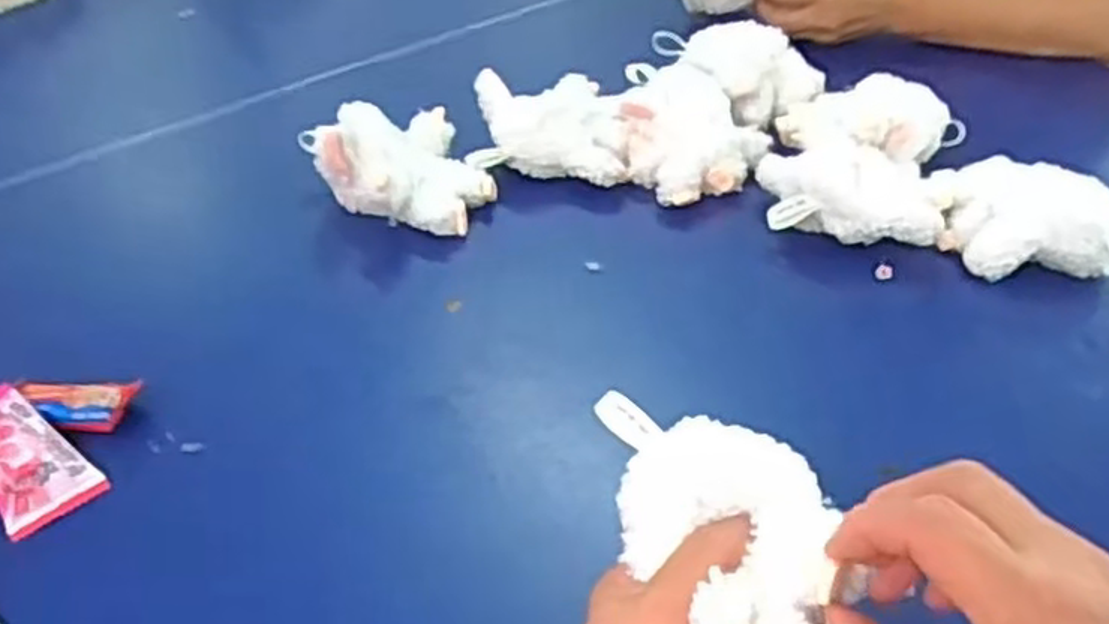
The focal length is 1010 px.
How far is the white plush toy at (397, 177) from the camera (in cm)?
69.6
